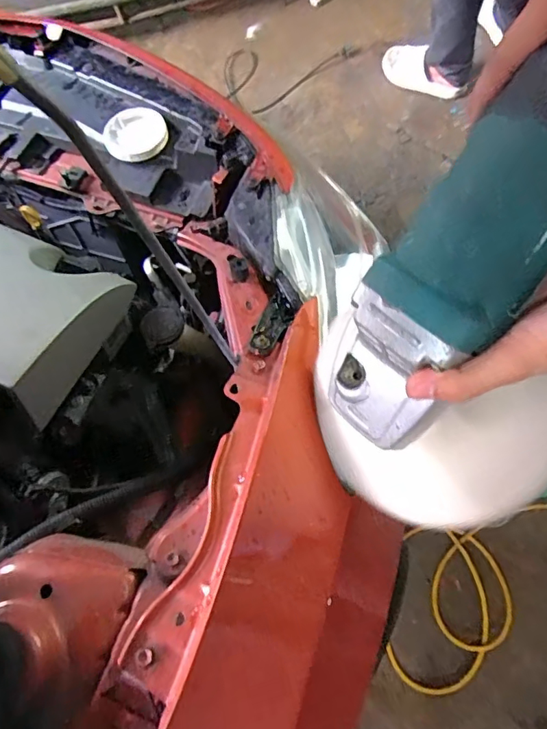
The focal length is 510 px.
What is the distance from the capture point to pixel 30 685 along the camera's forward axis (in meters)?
0.381

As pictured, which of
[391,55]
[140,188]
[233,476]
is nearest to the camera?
[233,476]

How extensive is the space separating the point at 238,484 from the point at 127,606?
5.36 inches

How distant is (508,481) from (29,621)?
0.390 meters

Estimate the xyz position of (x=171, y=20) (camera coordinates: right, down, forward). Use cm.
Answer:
(-33.2, -112.3, 165.7)

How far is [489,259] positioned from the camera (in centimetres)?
28.0

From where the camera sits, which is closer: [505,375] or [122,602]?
[505,375]

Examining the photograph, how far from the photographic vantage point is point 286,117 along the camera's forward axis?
1620 mm

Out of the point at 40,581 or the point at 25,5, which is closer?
the point at 40,581

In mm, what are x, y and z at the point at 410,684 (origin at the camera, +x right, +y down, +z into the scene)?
(295, 689, 1095)

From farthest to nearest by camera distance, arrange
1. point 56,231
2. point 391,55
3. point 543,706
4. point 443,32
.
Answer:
point 391,55, point 443,32, point 543,706, point 56,231

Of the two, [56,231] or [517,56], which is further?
[56,231]

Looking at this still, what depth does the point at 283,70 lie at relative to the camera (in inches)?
66.33

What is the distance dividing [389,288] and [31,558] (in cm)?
37.8

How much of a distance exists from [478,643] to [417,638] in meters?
0.131

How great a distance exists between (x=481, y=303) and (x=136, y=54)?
0.785m

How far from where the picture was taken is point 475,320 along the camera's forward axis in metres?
0.285

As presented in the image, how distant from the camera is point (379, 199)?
1.509m

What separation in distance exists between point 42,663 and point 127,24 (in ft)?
5.991

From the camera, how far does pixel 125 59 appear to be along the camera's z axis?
82.4cm

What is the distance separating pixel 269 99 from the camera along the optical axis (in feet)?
5.374

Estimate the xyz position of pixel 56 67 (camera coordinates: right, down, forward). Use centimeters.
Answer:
(-35.7, -48.8, 83.5)

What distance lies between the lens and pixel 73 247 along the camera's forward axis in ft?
3.185
